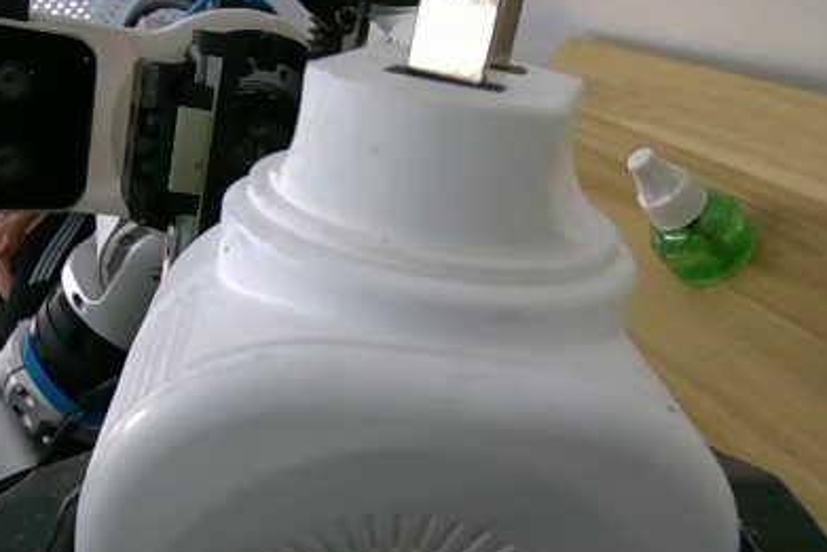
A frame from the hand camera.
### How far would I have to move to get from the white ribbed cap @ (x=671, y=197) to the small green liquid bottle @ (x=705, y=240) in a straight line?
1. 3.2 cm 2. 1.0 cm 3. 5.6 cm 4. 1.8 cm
1. 3.2 cm

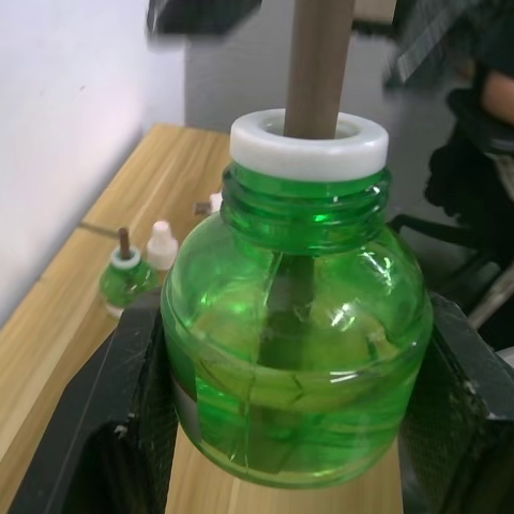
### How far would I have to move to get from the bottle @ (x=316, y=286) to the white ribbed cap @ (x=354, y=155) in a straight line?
1.9 cm

